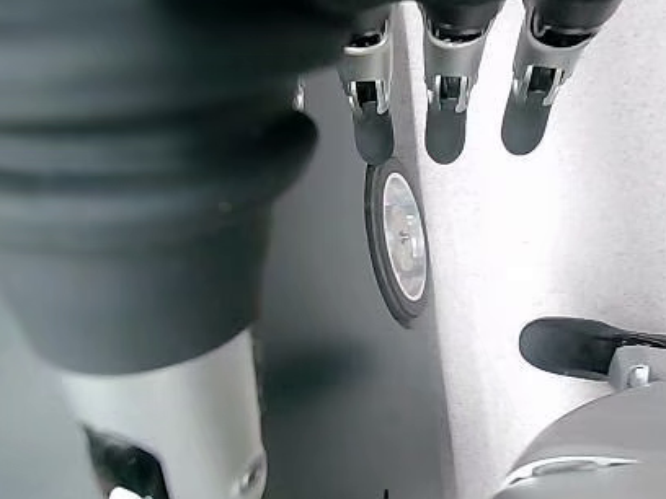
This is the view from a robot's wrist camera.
(1) whats closer to the camera the spot at (x=515, y=297) or the spot at (x=8, y=426)
Solution: spot at (x=8, y=426)
(2) Straight-line distance, the spot at (x=652, y=315) to the spot at (x=75, y=154), in centimetres? Leave out the unit.
Solution: 65.6
(3) How much distance separates the camera from the spot at (x=663, y=344), in centimetres? Leave out the unit.
Solution: 52.5
(4) The spot at (x=395, y=230) — depth, in centimetres? Leave out the unit.
Solution: 51.7
(5) Which of the two, the spot at (x=75, y=154) or the spot at (x=235, y=372), is further from the camera?
Solution: spot at (x=235, y=372)
(6) In this picture, how far from the camera is the spot at (x=652, y=315), in centimetres? Leave out the unit.
Solution: 57.4
